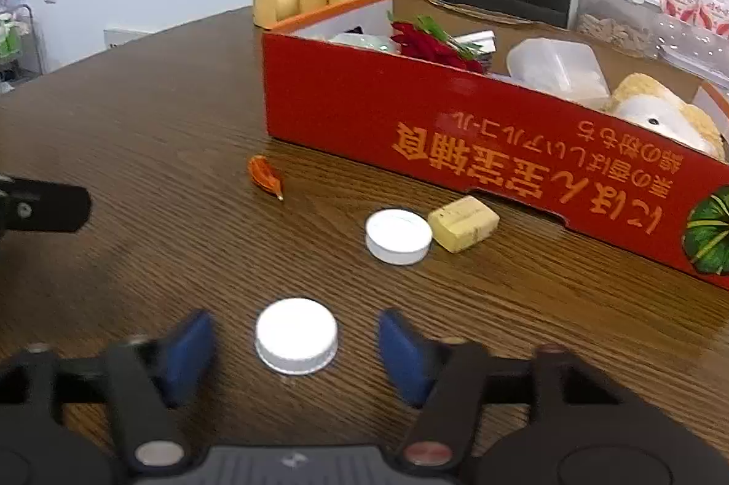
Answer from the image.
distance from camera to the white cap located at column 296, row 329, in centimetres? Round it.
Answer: 16 centimetres.
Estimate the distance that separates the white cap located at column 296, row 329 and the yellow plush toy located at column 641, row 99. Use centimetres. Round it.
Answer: 25 centimetres.
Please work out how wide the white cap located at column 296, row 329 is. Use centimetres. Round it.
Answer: 3 centimetres.
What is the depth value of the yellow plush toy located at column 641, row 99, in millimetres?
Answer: 215 millimetres.
